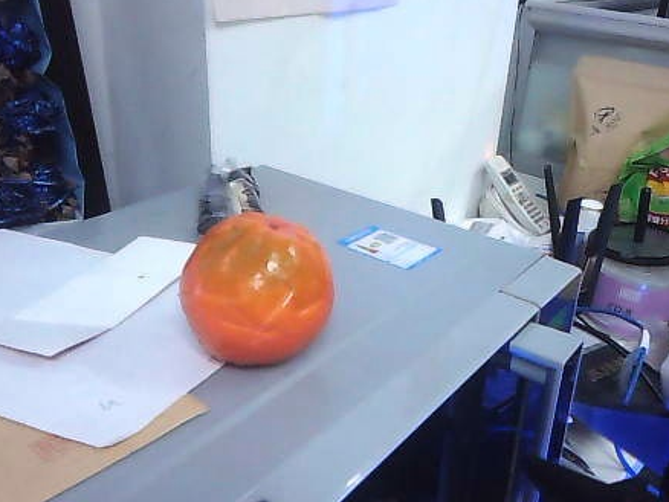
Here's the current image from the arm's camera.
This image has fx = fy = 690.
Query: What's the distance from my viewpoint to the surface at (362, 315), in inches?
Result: The depth is 16.1 inches.
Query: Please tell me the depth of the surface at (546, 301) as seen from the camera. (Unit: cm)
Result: The depth is 43.5 centimeters.
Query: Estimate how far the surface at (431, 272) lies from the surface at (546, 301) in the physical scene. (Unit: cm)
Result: Best guess: 7.7 centimeters.
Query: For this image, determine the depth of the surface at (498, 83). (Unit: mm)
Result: It's roughly 1104 millimeters from the lens.
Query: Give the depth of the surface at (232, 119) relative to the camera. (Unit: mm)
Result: That's 729 millimeters.
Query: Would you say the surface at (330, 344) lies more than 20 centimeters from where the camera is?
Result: Yes
